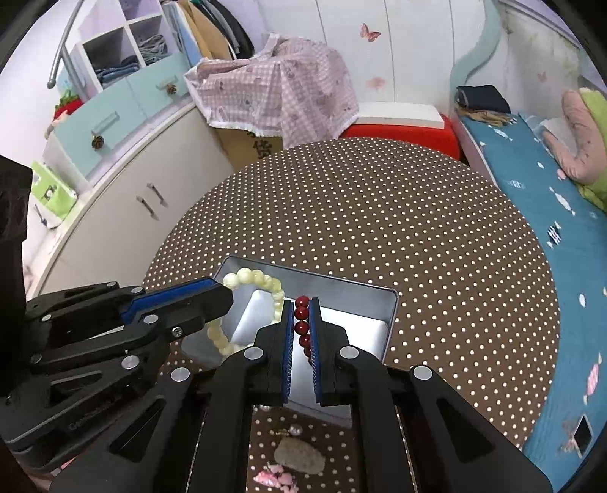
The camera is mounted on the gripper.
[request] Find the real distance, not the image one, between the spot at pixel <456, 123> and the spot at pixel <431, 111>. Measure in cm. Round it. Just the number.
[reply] 17
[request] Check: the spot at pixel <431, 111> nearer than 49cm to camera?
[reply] no
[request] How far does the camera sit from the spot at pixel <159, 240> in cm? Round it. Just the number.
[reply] 81
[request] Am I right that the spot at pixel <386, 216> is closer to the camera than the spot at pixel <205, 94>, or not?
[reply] yes
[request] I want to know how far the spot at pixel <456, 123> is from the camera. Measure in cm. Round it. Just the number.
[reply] 102
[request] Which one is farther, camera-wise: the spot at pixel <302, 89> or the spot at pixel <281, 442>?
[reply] spot at pixel <302, 89>
